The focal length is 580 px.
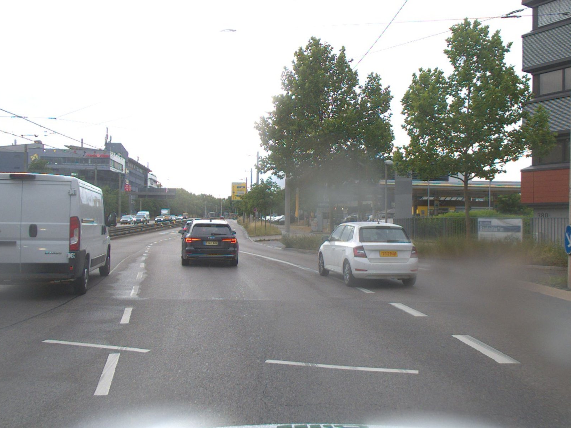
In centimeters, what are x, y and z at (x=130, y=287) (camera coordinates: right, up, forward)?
(-345, -156, 1291)

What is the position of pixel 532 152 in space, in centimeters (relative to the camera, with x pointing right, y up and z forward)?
(928, 221, 2150)

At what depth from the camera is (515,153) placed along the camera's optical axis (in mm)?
20017

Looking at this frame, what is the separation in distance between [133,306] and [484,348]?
5.92 meters

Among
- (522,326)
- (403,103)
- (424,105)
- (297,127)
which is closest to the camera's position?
(522,326)

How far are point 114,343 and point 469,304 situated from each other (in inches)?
251

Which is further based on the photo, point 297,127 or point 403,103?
point 297,127

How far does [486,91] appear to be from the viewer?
21153 millimetres

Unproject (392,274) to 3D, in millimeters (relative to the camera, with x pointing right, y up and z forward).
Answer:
(2301, -1244, 12418)

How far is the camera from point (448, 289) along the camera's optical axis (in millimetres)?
12755

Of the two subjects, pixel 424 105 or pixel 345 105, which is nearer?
pixel 424 105

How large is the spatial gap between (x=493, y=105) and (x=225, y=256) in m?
10.7

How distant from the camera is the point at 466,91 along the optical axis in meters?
22.1

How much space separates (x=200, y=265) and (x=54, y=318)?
9053mm

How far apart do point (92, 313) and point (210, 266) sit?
818cm

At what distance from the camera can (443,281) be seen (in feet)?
47.0

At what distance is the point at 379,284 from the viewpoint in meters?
13.2

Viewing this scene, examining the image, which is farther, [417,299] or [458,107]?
[458,107]

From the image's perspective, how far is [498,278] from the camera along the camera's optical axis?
15273mm

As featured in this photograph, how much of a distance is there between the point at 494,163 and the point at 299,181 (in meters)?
13.3

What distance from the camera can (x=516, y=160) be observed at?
69.7 ft

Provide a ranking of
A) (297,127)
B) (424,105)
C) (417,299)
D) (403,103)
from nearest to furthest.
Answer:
(417,299)
(424,105)
(403,103)
(297,127)

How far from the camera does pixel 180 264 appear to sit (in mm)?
19103
